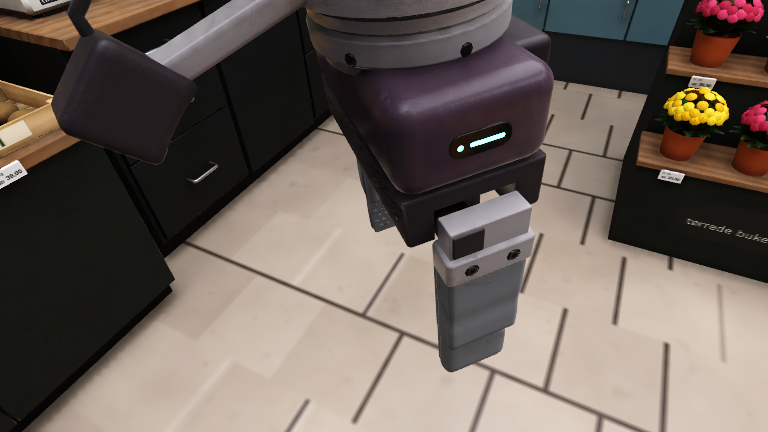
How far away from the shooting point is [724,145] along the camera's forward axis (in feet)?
4.97

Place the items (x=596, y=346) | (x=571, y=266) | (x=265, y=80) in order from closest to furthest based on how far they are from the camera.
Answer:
(x=596, y=346)
(x=571, y=266)
(x=265, y=80)

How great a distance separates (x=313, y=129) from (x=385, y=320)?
4.337 ft

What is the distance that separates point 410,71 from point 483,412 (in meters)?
1.30

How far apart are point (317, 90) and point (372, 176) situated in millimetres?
2210

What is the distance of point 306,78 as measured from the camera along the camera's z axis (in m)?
2.13

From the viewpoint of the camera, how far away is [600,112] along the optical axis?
2.46 meters

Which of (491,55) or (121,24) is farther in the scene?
(121,24)

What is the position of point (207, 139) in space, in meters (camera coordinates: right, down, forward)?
(-0.680, -0.295, 1.689)

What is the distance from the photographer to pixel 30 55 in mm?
1252

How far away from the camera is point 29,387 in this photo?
3.838 ft

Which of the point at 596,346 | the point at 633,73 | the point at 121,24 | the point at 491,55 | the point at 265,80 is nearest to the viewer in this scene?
the point at 491,55

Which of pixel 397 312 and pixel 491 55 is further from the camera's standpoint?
pixel 397 312

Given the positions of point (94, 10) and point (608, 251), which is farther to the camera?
point (608, 251)

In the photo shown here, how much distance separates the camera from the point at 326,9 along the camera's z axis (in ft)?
0.37

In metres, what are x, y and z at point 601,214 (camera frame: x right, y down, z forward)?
(0.912, -0.006, 1.838)

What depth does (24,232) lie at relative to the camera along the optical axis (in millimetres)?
1053

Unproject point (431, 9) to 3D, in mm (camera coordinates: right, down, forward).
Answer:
(11, -50, 106)

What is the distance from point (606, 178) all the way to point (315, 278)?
1.40 metres

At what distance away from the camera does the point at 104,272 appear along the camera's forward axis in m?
1.27

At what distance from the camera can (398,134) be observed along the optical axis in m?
0.11

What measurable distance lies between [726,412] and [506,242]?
151.3 centimetres

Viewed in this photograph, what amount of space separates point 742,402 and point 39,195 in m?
1.94
